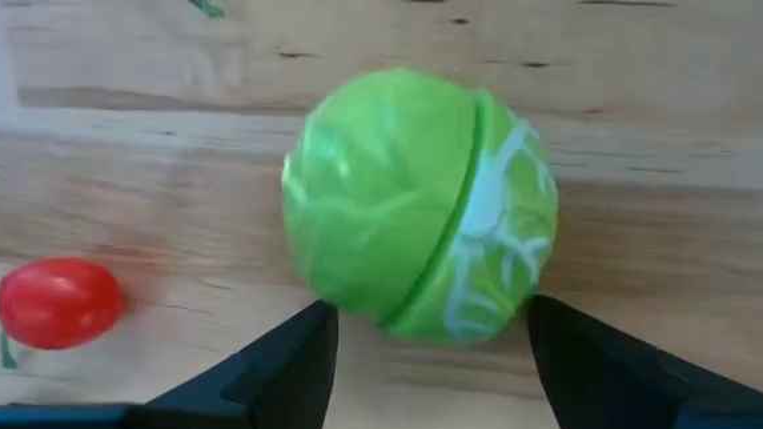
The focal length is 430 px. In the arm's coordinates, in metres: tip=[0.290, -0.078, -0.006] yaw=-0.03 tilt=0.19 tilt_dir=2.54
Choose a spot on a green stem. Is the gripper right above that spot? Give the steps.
Green stem: pixel (9, 364)
Going straight down, the gripper lands at: (438, 311)
Gap right in the picture ≈ -0.131 m
Gap up in the picture ≈ -0.025 m
Picture right, in the arm's axes = (cos(yaw), sin(yaw)) = (cos(-0.03), sin(-0.03)) = (1.000, -0.030)
Picture up, in the arm's axes = (-sin(yaw), cos(yaw)) = (0.030, 1.000)
Move = gap right × picture right + gap up × picture up = -0.131 × (1.000, -0.030) + (-0.025) × (0.030, 1.000) = (-0.132, -0.021) m
Target = tip + move = (0.290, -0.078) + (-0.132, -0.021) = (0.158, -0.099) m
Length of the move = √((-0.132)² + (-0.021)²) = 0.134 m
Lined up (within 0.02 m)? 0.134 ≥ 0.02, so no
